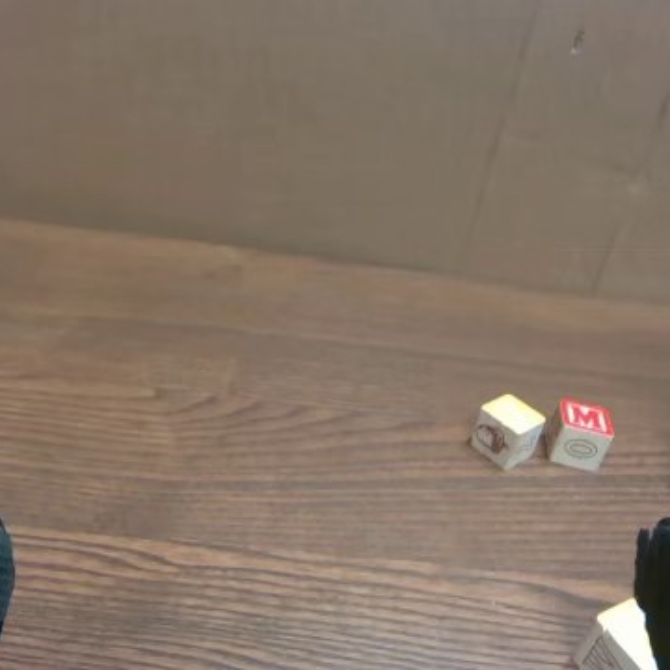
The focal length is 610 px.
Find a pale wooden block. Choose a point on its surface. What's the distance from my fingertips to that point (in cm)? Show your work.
Where the fingertips would meet: at (312, 550), depth: about 9.5 cm
Pale wooden block: at (509, 427), depth: about 36.3 cm
Forward = object depth - fingertip depth = 36.3 - 9.5 = 26.8 cm
Right of the fingertips: about 11.5 cm
Down from the fingertips: about 2.1 cm
Distance = sqrt(forward^2 + right^2 + down^2) = sqrt(26.8^2 + 11.5^2 + 2.1^2) = 29.2 cm
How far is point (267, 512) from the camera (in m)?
0.32
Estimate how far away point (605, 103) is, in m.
0.55
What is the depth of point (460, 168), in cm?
58.2
